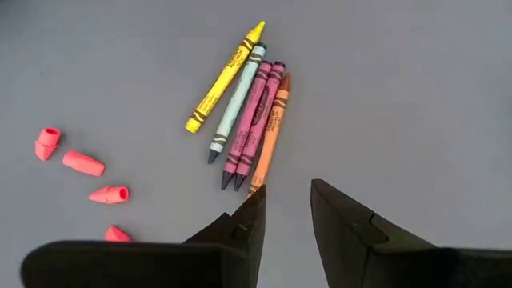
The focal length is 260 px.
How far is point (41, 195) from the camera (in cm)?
18.8
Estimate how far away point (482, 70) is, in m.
0.17
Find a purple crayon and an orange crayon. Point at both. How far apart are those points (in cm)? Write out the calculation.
Purple crayon: at (276, 74), depth ≈ 17.4 cm
Orange crayon: at (273, 128), depth ≈ 17.0 cm
Gap across the image ≈ 3.6 cm
Depth gap = 17.4 - 17.0 = 0.4 cm
Straight-line distance = sqrt(gap across the image^2 + depth gap^2) = sqrt(3.6^2 + 0.4^2) = 3.6 cm
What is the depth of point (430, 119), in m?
0.17
